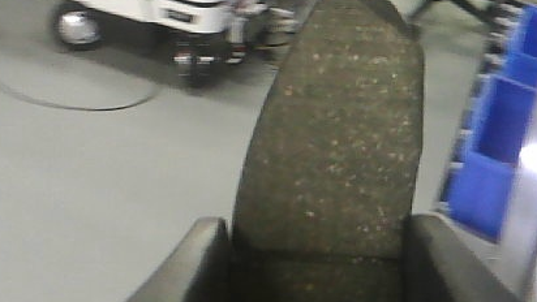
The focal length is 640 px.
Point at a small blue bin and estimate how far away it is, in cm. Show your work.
Location: (481, 185)
Edges: (469, 226), (508, 80)
Span in pixels = sqrt((508 - 469)**2 + (226 - 80)**2) = 151 px
Actual span ~ 28.5 cm
Depth = focal length * actual span / span in pixels = 640 * 28.5 / 151 = 120.8 cm
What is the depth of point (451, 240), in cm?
10.7
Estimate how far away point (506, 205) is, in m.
1.116
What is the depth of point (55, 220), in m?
1.641
